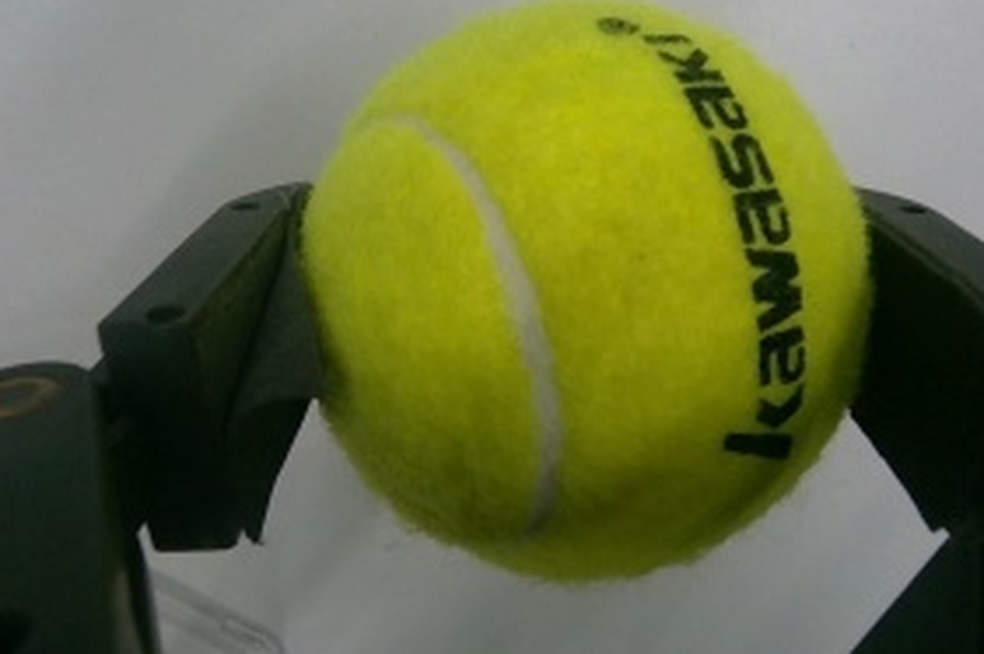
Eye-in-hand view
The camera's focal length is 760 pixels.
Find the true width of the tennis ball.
52 millimeters
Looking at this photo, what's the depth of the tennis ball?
58 millimeters
